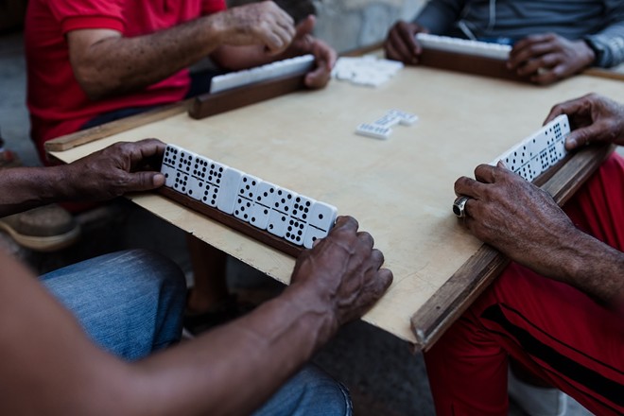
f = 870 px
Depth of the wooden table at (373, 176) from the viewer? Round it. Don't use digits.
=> One hundred fourteen centimetres
